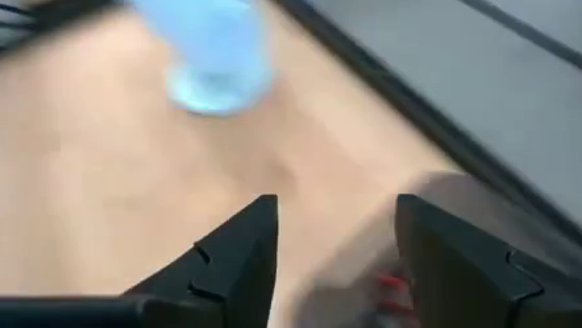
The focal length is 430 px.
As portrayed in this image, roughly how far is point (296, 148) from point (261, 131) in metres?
0.040

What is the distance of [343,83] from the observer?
1.353 feet

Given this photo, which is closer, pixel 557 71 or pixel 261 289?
pixel 261 289

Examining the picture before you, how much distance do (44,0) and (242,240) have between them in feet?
2.069

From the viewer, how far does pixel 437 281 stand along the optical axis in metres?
0.083

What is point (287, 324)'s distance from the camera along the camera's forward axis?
292 mm

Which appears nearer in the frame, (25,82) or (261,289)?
(261,289)

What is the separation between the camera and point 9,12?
53.7cm

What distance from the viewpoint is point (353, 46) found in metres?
0.413

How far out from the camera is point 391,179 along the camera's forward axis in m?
0.343

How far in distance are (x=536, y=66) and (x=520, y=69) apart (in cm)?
5.5

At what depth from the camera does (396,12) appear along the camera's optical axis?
178.3 centimetres

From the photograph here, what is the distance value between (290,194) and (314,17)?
0.212 metres

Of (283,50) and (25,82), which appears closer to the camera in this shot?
(283,50)

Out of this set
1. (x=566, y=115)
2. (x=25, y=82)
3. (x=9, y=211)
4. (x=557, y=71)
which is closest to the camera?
(x=9, y=211)

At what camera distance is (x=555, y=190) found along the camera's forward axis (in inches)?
47.90

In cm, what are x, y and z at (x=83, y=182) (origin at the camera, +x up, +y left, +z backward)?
(-1.7, 18.9, -39.0)

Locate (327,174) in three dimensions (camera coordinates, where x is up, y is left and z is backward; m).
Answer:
(-0.008, -0.030, -0.356)

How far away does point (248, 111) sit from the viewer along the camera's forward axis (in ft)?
1.345

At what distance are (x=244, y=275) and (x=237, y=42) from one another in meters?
0.315

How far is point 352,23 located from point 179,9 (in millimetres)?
1590

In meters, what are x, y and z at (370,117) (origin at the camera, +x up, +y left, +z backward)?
(0.042, -0.072, -0.382)

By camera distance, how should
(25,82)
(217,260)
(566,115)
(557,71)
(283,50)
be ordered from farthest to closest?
(557,71), (566,115), (25,82), (283,50), (217,260)
